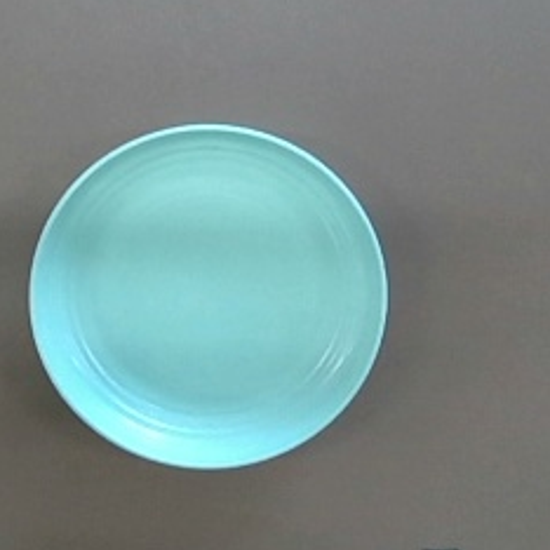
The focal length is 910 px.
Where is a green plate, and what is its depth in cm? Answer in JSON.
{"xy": [210, 299], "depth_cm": 52.6}
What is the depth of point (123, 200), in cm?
51.1
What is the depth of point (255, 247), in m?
0.520
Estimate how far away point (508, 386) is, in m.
0.542
